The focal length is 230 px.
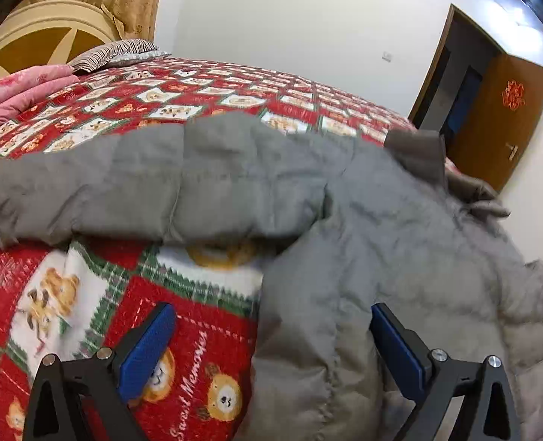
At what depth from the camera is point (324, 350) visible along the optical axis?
0.081m

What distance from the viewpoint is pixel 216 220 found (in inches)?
5.33

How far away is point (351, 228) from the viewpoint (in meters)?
0.144

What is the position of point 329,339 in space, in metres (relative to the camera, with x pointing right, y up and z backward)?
(0.025, -0.050, -0.086)

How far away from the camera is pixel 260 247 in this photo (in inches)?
5.71

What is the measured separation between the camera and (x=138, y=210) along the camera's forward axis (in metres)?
0.128

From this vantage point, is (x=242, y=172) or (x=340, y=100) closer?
(x=242, y=172)

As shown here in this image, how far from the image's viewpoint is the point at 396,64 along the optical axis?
59.98 inches

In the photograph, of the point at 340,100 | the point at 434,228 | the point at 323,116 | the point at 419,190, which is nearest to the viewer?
the point at 434,228

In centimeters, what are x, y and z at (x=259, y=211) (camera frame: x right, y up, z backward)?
(-0.8, 0.5, -14.3)

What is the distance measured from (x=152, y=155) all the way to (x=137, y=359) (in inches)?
6.37

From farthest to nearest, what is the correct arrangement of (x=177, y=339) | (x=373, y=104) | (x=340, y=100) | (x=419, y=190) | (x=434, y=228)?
(x=373, y=104), (x=340, y=100), (x=419, y=190), (x=434, y=228), (x=177, y=339)

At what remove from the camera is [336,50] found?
61.69 inches

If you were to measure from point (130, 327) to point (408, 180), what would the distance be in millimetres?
323

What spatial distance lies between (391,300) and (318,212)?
74mm

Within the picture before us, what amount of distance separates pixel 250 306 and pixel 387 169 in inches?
9.61

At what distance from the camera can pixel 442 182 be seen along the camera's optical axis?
0.268 meters

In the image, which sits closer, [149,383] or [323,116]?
[149,383]

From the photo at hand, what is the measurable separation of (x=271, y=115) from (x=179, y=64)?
826 mm

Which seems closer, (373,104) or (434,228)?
(434,228)

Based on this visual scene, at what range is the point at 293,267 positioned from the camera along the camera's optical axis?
4.47 inches

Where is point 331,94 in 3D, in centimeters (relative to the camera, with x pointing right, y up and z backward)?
(24.8, 53.3, -84.3)

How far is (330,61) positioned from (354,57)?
22.1cm
